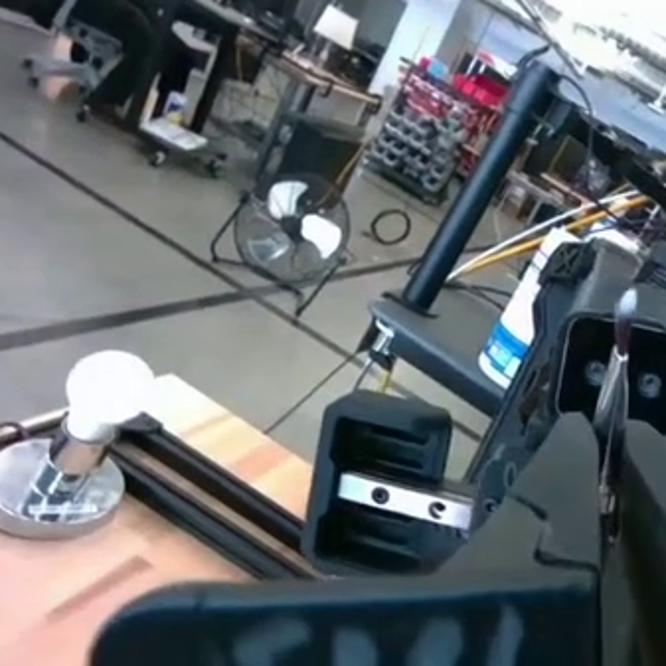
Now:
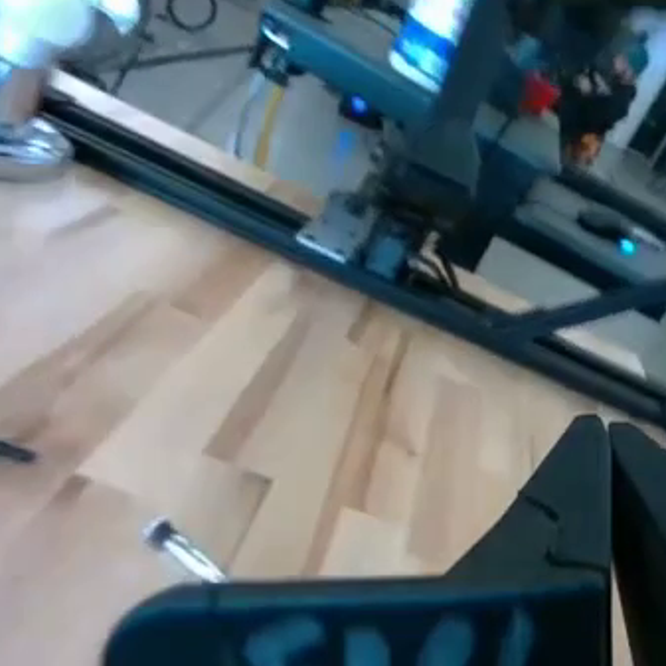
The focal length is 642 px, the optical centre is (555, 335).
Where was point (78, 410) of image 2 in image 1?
out of view
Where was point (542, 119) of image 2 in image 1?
hidden
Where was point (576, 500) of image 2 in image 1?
on the gripper
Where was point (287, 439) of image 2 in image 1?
out of view
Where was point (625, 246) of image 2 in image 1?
out of view
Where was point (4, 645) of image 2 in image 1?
out of view
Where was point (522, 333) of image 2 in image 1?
out of view
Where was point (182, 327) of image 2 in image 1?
out of view
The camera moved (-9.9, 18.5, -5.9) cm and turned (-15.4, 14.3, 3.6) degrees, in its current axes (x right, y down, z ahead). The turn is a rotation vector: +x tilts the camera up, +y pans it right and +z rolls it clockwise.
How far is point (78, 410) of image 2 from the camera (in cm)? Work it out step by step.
Same point in image 1: out of view, so can't triangulate
Estimated depth ≈ 35.0 cm
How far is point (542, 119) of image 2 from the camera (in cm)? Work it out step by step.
Same point in image 1: hidden, so can't triangulate
Estimated depth ≈ 128.6 cm
